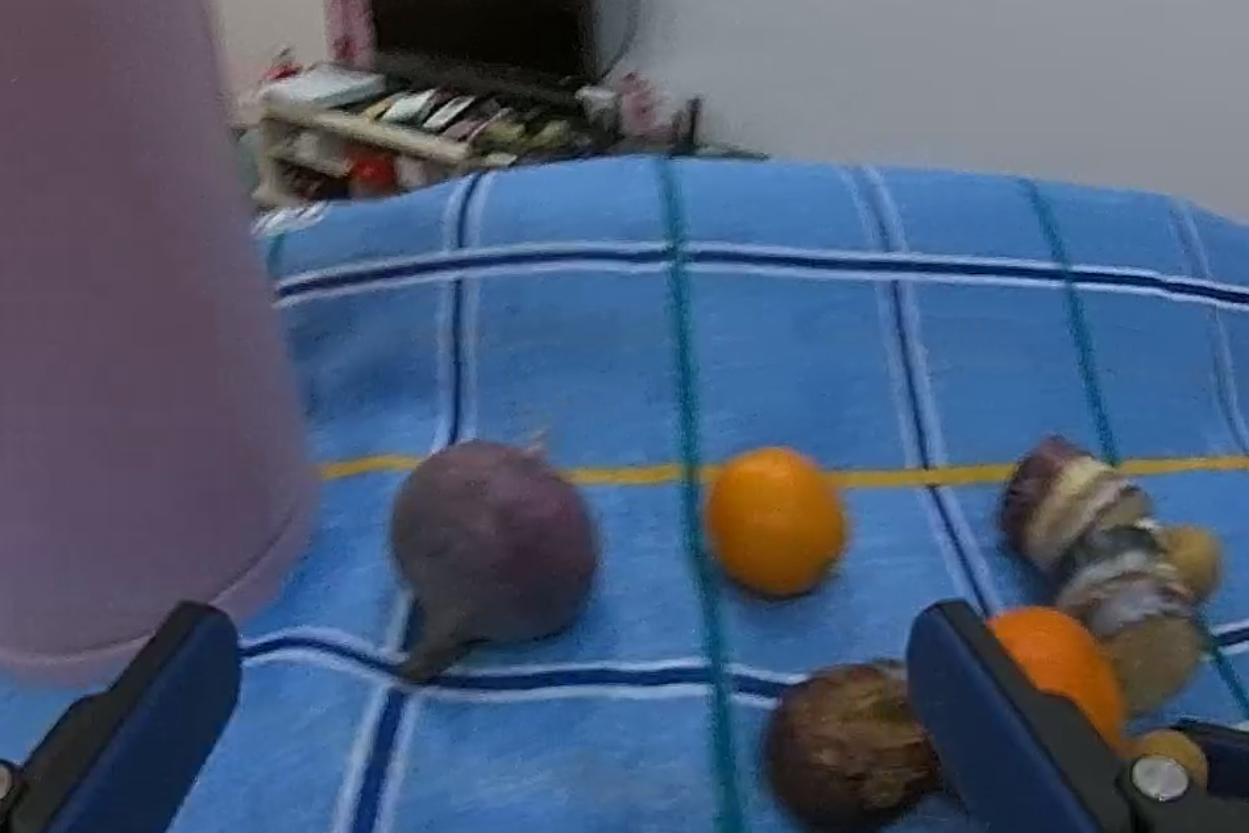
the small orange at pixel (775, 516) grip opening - 3.6 centimetres
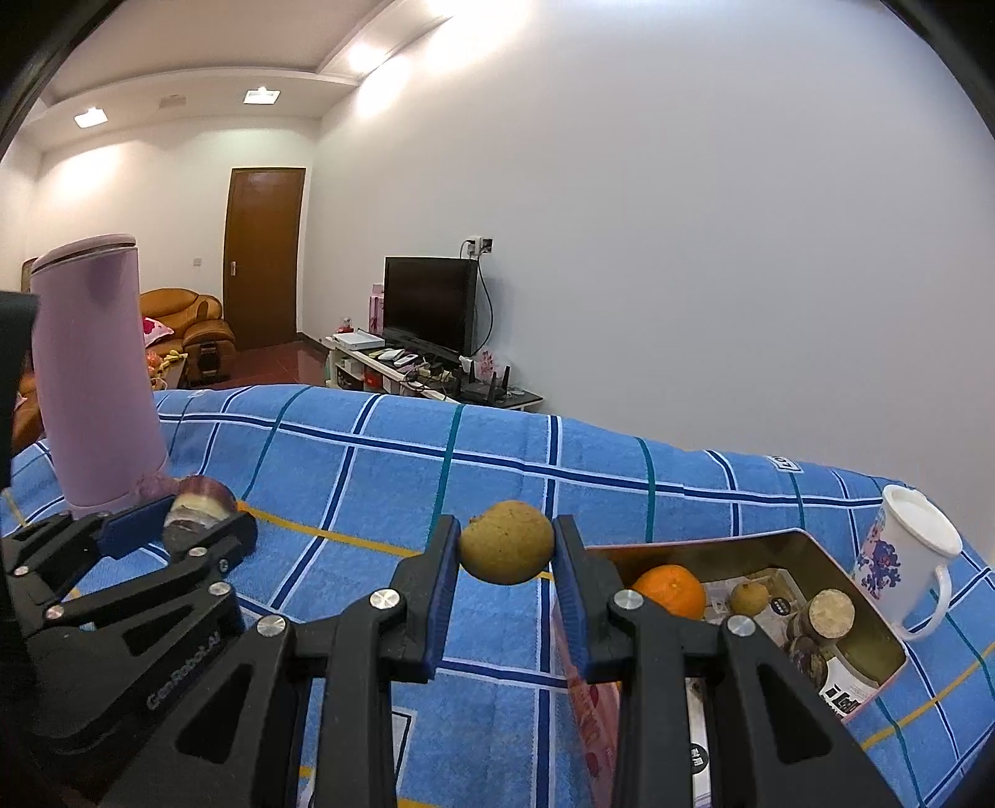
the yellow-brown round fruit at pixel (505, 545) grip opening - 2.7 centimetres
